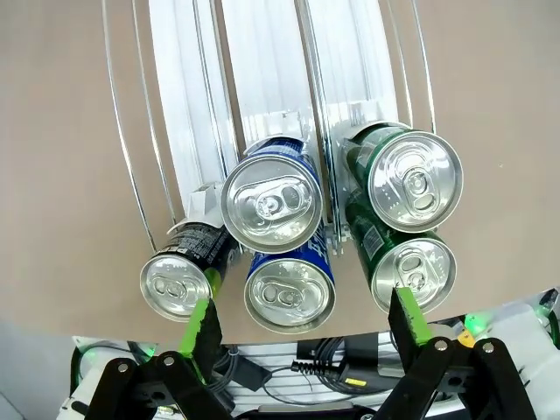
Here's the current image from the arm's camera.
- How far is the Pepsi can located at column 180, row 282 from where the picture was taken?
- Around 19.4 cm.
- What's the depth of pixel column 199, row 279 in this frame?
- Around 19.2 cm.
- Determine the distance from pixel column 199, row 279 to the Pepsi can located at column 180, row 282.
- Around 1.3 cm.
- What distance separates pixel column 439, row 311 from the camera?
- Around 33.1 cm.
